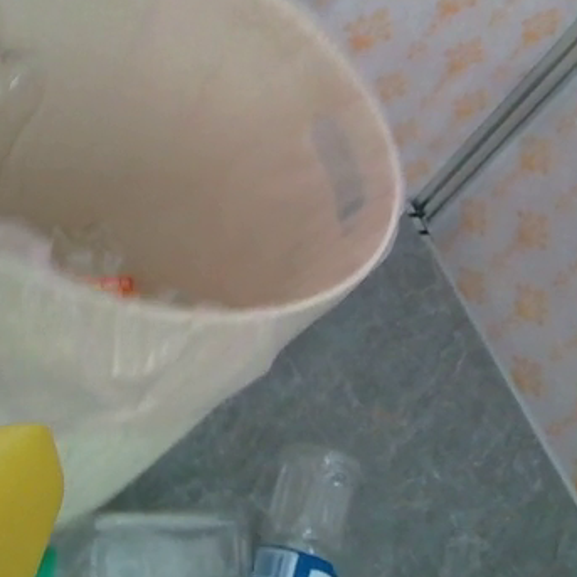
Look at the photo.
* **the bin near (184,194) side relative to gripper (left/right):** left
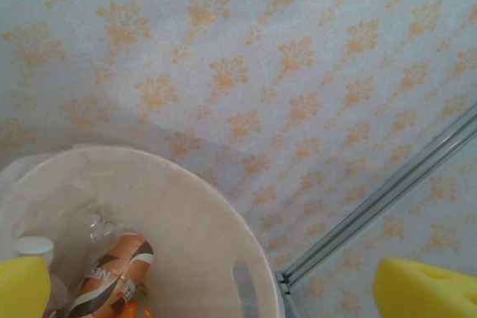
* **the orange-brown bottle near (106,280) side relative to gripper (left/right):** left
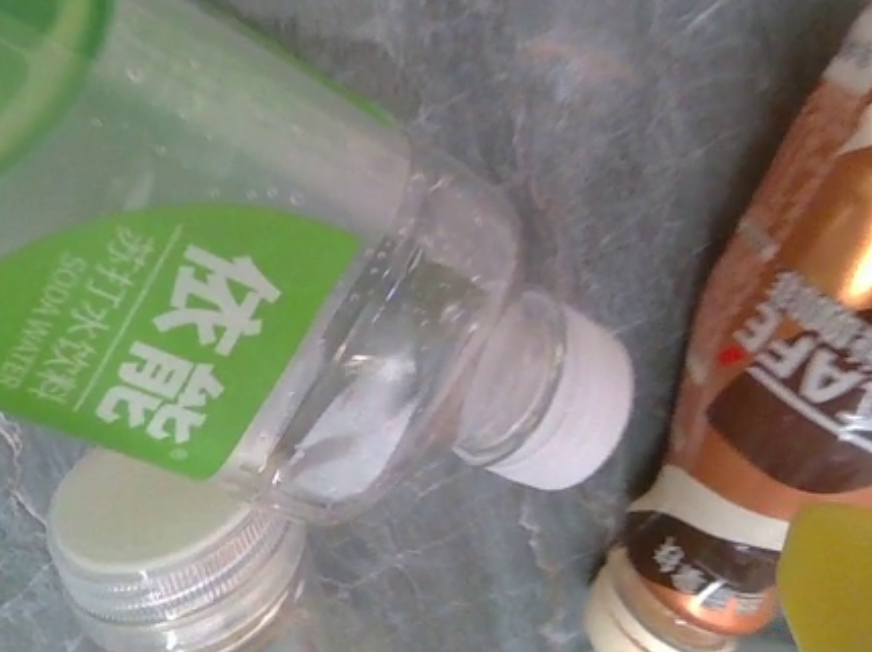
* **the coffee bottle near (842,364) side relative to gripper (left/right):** right
